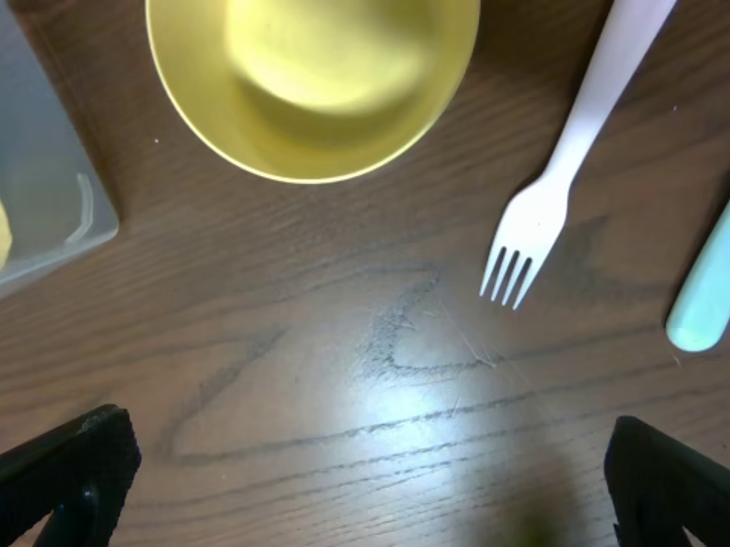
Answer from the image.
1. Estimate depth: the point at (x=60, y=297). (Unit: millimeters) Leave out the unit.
263
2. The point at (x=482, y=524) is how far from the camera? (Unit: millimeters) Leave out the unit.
261
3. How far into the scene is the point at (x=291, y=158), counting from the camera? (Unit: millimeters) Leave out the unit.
202
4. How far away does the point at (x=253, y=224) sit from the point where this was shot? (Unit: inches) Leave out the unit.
9.4
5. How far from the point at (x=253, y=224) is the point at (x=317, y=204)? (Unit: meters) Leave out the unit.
0.033
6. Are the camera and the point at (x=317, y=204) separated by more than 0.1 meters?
yes
